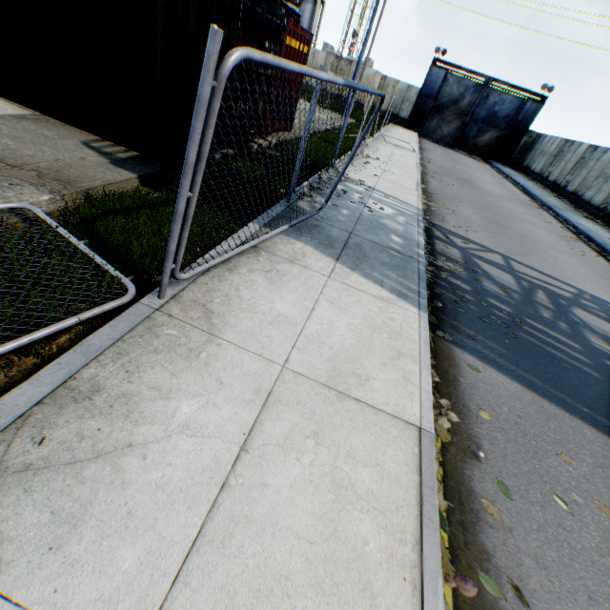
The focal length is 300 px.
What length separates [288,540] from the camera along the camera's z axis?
181 cm

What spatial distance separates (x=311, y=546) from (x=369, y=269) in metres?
3.74

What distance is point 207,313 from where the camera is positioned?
3072mm

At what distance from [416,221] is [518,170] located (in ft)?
102

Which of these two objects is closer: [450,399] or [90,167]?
[450,399]

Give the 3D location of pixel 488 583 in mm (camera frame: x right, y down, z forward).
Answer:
(1263, 1919, 2100)

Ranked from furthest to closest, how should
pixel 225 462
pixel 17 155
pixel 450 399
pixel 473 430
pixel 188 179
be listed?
pixel 17 155 → pixel 450 399 → pixel 473 430 → pixel 188 179 → pixel 225 462

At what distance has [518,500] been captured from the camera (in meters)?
2.65

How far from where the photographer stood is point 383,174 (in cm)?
1074

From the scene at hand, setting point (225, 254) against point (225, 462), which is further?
point (225, 254)

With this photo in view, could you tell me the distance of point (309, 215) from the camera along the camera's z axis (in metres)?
5.29

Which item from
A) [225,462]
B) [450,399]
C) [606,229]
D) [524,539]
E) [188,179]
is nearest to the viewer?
[225,462]

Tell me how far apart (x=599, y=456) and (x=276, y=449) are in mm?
3660

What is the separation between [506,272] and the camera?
7.11 m

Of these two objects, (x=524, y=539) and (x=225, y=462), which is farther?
(x=524, y=539)

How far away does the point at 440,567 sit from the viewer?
6.30 feet

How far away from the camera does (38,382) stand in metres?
2.10

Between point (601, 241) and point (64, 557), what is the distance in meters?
17.9

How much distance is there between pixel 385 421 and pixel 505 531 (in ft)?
3.94

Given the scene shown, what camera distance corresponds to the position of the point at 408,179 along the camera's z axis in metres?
11.3

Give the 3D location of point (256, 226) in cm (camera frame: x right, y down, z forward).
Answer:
(-77, -126, 488)

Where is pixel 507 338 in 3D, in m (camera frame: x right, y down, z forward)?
(3.15, 0.53, 4.75)

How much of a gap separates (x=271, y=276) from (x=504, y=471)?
10.4ft
